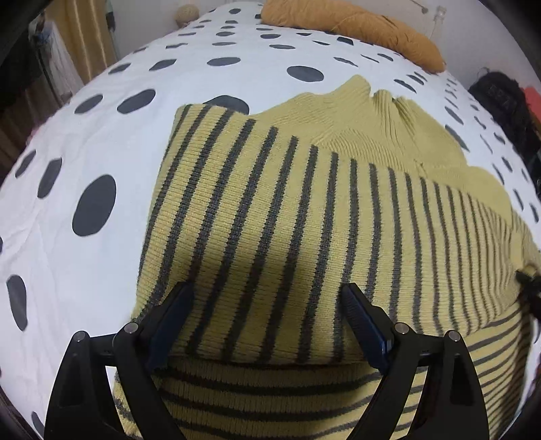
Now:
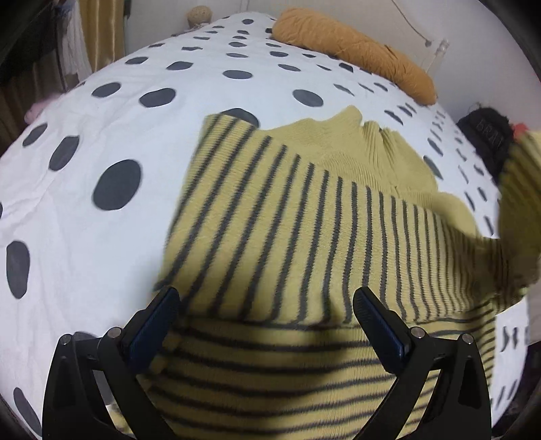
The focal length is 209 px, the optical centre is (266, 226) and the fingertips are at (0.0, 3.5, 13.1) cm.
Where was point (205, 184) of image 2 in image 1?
[178, 185]
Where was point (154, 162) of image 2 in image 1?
[129, 172]
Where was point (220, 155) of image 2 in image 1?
[193, 152]
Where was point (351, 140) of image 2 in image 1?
[361, 113]
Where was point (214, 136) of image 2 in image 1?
[184, 130]
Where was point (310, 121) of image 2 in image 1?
[310, 96]
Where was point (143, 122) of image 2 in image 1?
[121, 130]
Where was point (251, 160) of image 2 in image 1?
[232, 152]
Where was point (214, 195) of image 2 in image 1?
[190, 197]
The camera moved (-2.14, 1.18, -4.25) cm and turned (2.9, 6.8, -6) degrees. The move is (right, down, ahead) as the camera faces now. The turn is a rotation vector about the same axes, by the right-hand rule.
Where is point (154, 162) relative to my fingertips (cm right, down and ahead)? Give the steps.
Same point in image 1: (129, 172)
Lens distortion: too large to triangulate
Depth ≈ 18.5 cm
Right of the camera ≈ -11.5 cm
Down from the camera ≈ -6.6 cm
From the fingertips = (right, down, depth) - fingertips = (-11.5, -6.6, 18.5) - (0.0, 3.5, 13.1) = (-11.5, -10.1, 5.4) cm
Between the fingers? no
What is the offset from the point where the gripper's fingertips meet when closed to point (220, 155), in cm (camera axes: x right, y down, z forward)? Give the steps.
Same point in image 1: (193, 152)
Lens distortion: small
Corrected for the turn = (193, 152) rotated by (-2.9, -6.8, 6) degrees = (174, 152)
Disparity in x = 174 - 220 = -46 px
Pixels from centre = 174 - 266 = -92 px
Depth = (focal length × move right - pixels from centre × move ahead) / disparity = (209 × (-2.14) - (-92) × (-4.25)) / (-46) = (-447.26 - 391) / (-46) = -838.26 / (-46) = 18.2 cm
Right of the camera ≈ -4.2 cm
Down from the camera ≈ -6.5 cm
From the fingertips = (right, down, depth) - fingertips = (-4.2, -6.5, 18.2) - (0.0, 3.5, 13.1) = (-4.2, -10.0, 5.1) cm
Between the fingers? no
